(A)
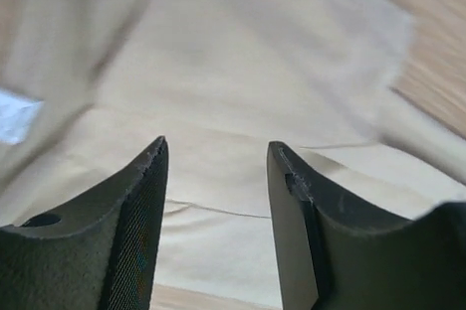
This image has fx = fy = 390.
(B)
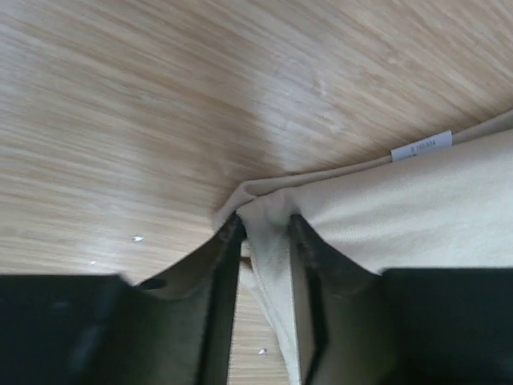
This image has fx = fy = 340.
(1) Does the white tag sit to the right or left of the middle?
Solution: right
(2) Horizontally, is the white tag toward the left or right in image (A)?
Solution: left
